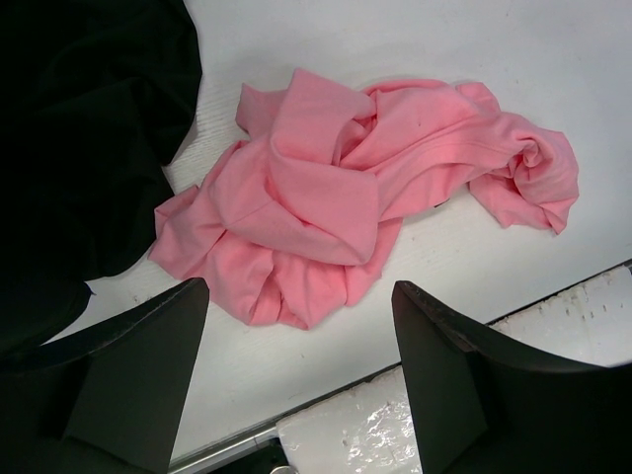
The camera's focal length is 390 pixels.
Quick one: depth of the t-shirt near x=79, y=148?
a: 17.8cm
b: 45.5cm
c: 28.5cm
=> c
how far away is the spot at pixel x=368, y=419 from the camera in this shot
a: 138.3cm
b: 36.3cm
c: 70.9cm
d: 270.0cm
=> b
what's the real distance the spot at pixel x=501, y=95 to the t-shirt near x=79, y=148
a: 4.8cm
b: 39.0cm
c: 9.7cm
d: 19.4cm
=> b
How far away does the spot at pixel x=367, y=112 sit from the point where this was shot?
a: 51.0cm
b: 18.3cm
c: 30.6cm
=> c
